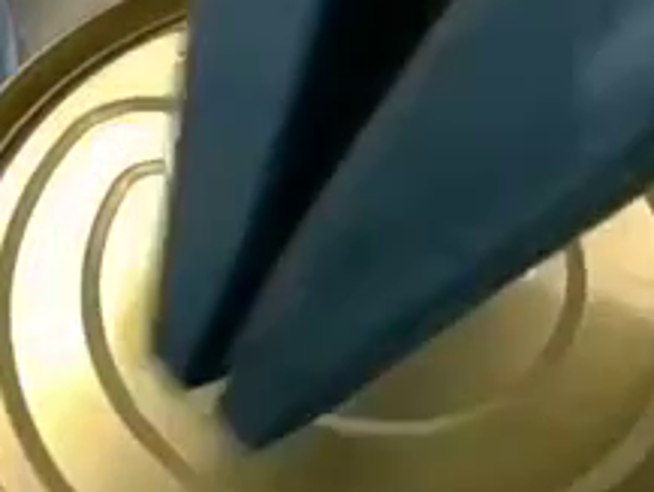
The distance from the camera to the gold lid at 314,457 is 0.077 meters.
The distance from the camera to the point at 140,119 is 0.097 meters.
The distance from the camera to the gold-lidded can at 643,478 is 0.077 meters.
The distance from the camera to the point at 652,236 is 0.087 meters.
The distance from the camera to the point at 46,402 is 0.079 meters.
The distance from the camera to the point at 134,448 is 0.077 meters.
